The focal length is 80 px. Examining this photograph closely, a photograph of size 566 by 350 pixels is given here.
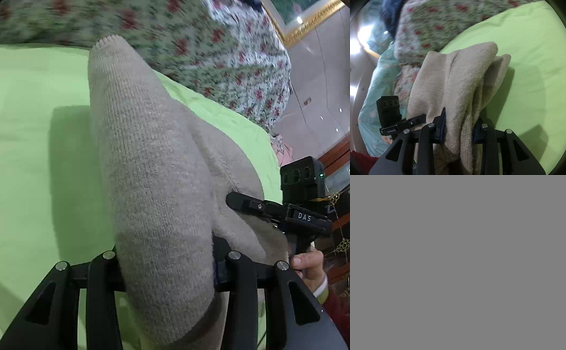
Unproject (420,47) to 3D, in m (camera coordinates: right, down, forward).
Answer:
(-0.208, -0.238, 0.402)

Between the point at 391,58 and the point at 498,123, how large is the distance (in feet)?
3.133

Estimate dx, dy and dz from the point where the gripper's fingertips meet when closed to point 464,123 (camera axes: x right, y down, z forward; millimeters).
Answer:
(6, -2, -50)

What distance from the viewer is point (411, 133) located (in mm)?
67

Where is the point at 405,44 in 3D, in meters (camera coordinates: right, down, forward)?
(-0.337, -0.290, 0.406)

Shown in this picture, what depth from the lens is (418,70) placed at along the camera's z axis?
2.074 feet

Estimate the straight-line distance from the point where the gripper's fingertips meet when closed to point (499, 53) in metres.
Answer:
0.157

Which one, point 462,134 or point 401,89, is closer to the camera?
point 462,134

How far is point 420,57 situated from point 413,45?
137 millimetres

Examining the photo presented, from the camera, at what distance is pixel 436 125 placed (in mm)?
81

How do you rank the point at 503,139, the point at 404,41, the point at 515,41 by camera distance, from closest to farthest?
the point at 503,139 < the point at 515,41 < the point at 404,41

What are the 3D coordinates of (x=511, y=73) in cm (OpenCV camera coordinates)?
(10.3, -3.1, 13.2)

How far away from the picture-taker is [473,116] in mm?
86

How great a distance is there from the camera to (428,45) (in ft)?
1.309

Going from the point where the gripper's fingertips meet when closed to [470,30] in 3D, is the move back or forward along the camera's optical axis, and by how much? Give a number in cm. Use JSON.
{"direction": "forward", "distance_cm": 13.5}

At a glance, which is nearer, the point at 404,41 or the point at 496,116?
the point at 496,116

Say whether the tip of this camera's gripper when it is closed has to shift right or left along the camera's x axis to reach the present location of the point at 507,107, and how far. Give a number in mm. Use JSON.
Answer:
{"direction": "right", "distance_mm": 84}

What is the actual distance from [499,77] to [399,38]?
59.9cm

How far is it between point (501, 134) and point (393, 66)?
2.849 feet

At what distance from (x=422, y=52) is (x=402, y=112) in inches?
23.33

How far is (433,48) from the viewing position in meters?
0.430

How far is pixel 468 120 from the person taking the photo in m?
0.080

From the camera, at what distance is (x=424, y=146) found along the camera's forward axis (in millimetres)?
52

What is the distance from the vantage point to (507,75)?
0.137 metres

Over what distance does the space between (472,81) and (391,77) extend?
80.4cm

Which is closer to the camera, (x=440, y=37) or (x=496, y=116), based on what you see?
(x=496, y=116)

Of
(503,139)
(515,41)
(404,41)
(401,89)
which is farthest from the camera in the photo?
(401,89)
